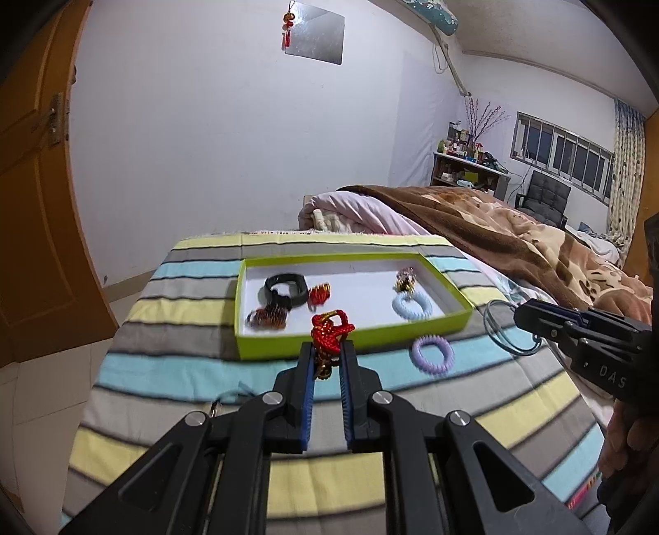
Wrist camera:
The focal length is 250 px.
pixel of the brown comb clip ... (x=267, y=318)
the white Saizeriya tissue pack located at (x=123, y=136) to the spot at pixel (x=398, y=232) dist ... Not in this picture
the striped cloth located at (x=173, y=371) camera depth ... 21 cm
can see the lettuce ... No
